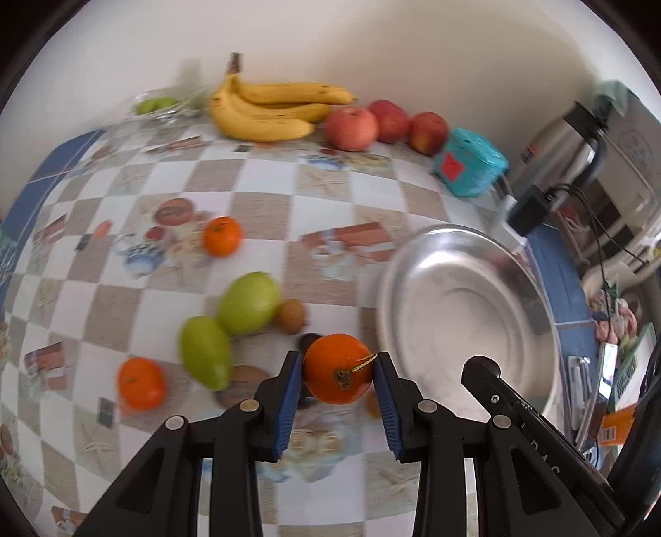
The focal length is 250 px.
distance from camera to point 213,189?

242mm

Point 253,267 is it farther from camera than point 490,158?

Nope

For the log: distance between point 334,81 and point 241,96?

160mm

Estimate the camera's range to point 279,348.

187mm

